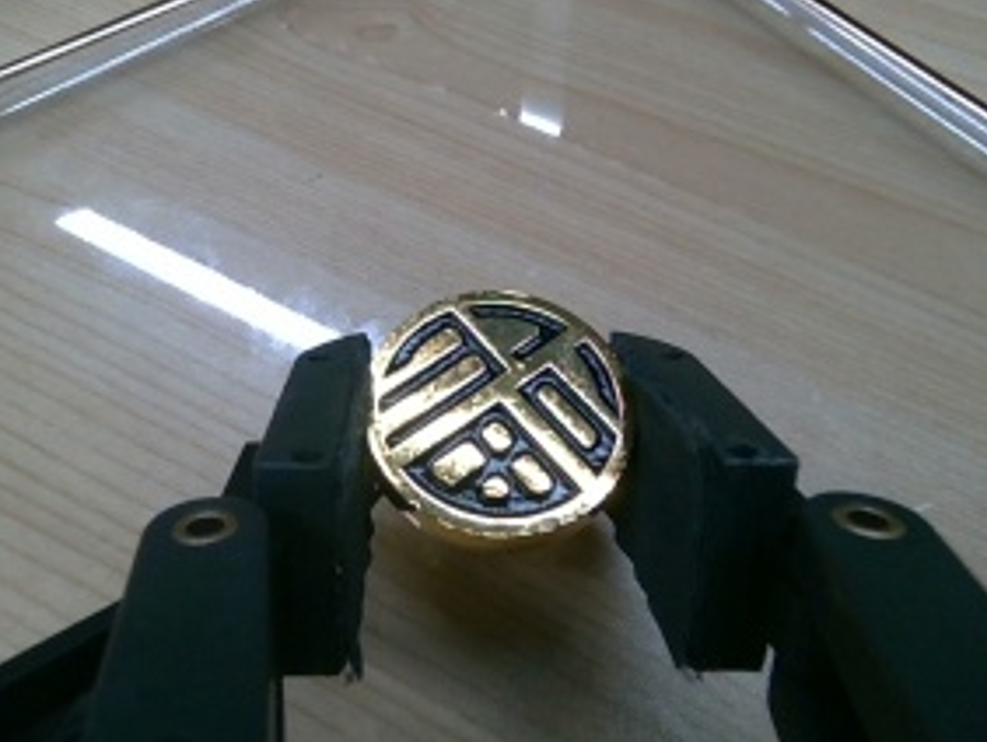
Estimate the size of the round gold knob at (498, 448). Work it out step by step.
Real size ~ 2.8 cm
Edges: (498, 292), (498, 544)
Apparent size = 544 - 292 = 252 px
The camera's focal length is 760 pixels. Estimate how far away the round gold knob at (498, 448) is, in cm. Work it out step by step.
Distance from the camera = focal length * real size / apparent size = 760 * 2.8 / 252 = 8.4 cm
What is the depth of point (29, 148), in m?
0.154
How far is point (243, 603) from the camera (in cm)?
5.7
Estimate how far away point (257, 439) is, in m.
0.122
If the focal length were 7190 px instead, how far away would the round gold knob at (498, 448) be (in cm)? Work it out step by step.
Distance from the camera = focal length * real size / apparent size = 7190 * 2.8 / 252 = 79.9 cm
